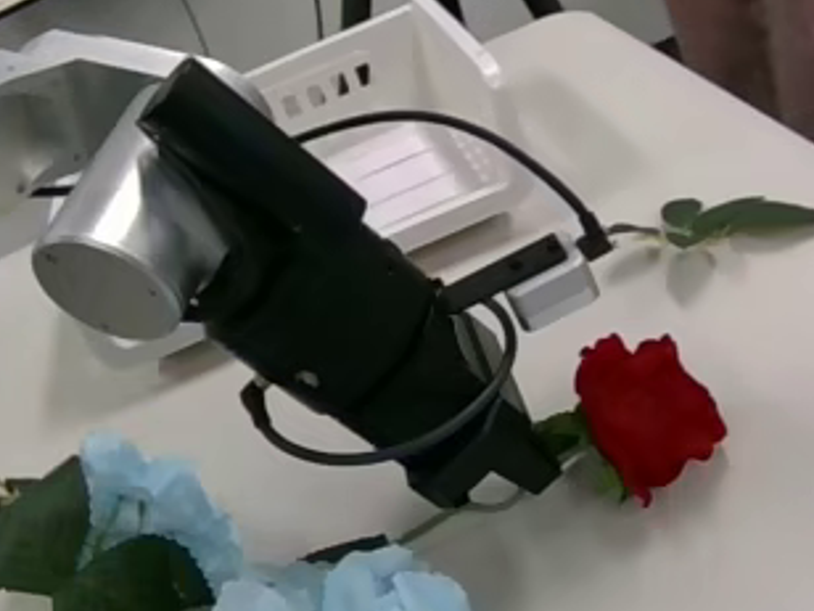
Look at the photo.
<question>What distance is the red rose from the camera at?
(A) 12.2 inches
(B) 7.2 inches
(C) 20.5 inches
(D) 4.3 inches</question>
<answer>C</answer>
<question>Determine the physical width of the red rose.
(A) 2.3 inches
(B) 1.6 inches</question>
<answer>A</answer>
